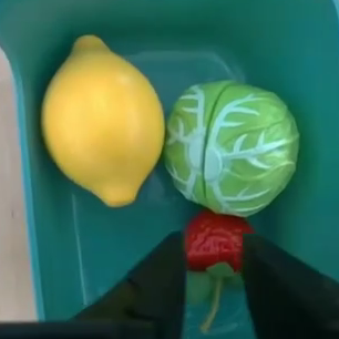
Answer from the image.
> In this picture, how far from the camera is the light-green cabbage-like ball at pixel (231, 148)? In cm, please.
About 11.6 centimeters.
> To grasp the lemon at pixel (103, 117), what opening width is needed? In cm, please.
4.1 centimeters
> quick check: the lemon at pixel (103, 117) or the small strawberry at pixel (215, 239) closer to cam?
Pretty sure it's the lemon.
